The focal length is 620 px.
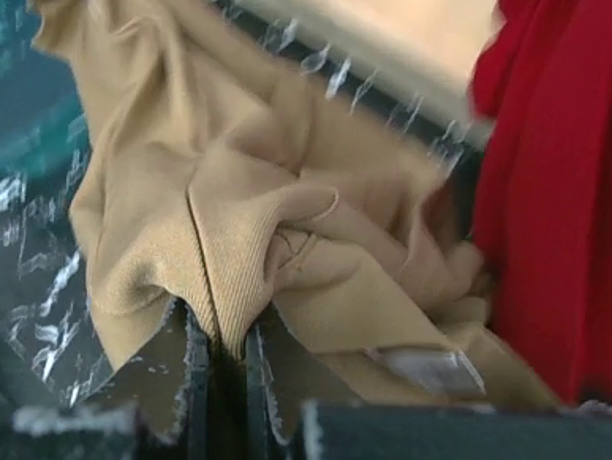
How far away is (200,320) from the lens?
0.112 metres

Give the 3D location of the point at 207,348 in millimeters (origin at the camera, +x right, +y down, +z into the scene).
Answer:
(-17, 21, 108)

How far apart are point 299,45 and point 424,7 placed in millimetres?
111

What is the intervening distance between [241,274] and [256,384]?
1.33 inches

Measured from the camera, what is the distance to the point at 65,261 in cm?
49.9

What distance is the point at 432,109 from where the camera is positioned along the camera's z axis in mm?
506

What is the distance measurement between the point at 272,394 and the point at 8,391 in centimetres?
45.9

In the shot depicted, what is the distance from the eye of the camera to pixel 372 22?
481 millimetres

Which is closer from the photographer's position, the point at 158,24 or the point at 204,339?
the point at 204,339

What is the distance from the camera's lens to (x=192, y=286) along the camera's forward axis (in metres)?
0.117

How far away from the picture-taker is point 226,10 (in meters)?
0.578

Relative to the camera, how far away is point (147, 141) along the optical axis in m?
0.275

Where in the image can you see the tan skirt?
[201, 146]

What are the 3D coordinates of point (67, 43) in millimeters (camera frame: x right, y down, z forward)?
(-135, -106, 335)

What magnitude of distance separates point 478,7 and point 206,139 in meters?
0.358

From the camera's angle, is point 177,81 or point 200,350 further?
point 177,81

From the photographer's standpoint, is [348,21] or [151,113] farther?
[348,21]

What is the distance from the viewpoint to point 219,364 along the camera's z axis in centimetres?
11.0
